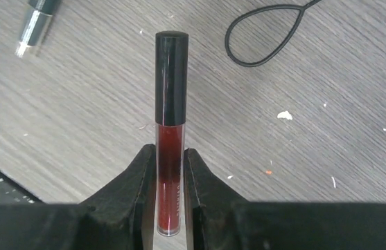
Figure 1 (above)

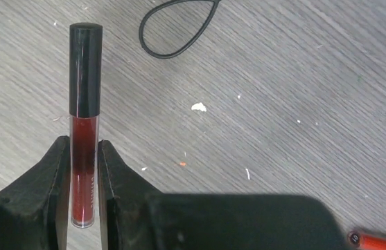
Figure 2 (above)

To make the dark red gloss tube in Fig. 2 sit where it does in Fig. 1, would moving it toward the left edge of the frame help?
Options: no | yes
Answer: no
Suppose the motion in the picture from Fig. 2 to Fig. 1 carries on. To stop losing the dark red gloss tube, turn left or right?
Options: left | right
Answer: right
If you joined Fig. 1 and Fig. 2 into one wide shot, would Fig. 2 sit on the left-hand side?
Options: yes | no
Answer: no
